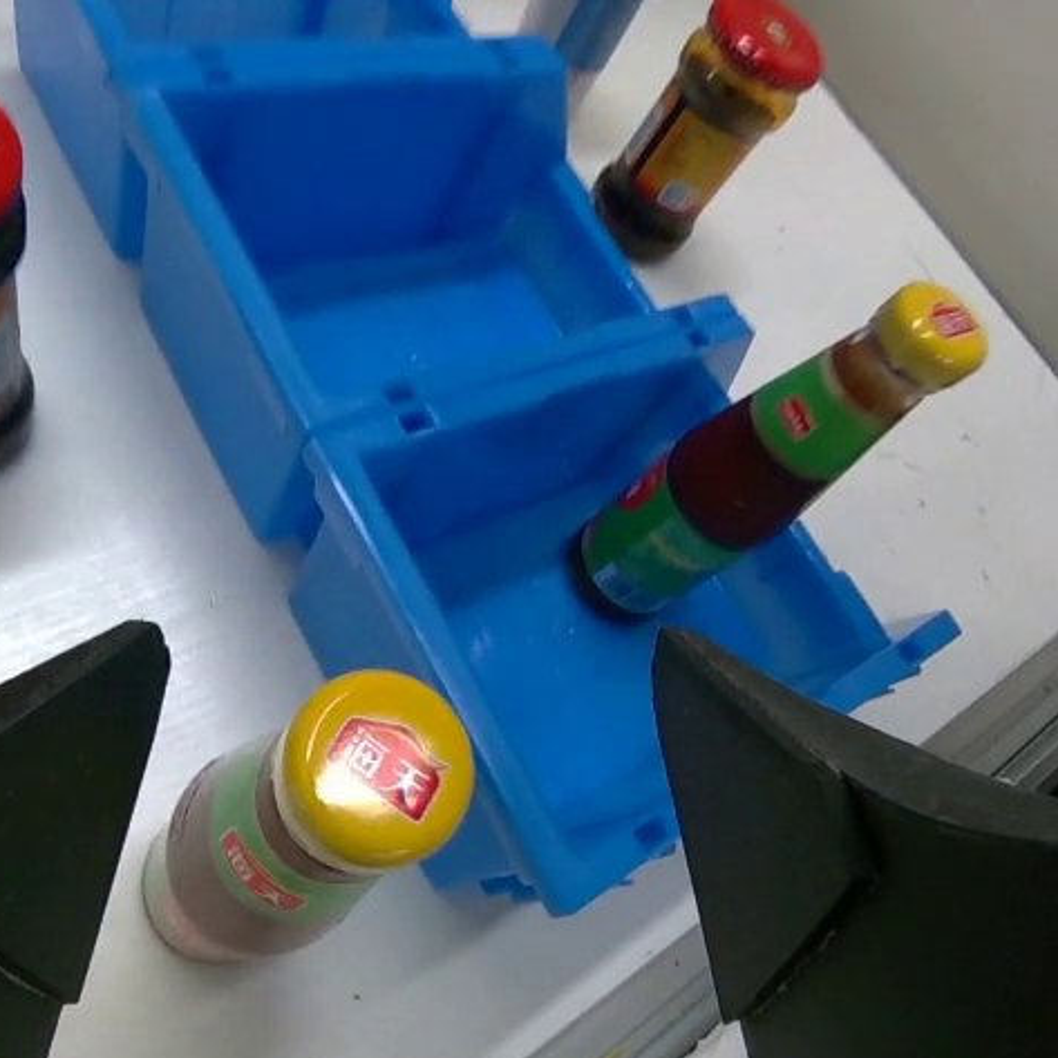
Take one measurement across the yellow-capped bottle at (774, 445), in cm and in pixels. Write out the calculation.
Real span ≈ 4.3 cm
Opposite edges: (742, 398), (811, 500)
Apparent span = √((811 − 742)² + (500 − 398)²) = 123 px
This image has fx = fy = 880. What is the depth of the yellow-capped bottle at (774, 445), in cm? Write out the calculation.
Distance = focal length × real span ÷ apparent span = 880 × 4.3 ÷ 123 = 30.8 cm
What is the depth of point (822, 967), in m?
0.084
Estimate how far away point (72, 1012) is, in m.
0.271
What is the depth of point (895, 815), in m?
0.071
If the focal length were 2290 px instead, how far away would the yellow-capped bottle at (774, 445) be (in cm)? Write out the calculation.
Distance = focal length × real span ÷ apparent span = 2290 × 4.3 ÷ 123 = 80.1 cm
